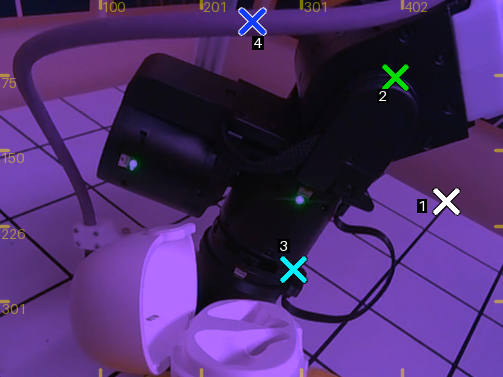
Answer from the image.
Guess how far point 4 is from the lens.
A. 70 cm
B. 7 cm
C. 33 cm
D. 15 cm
D.
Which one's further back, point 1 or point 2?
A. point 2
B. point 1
B.
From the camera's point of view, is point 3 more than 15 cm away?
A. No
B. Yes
B.
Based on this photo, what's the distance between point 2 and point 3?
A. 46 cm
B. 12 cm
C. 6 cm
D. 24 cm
B.
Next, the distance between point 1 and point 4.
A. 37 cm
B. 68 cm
B.
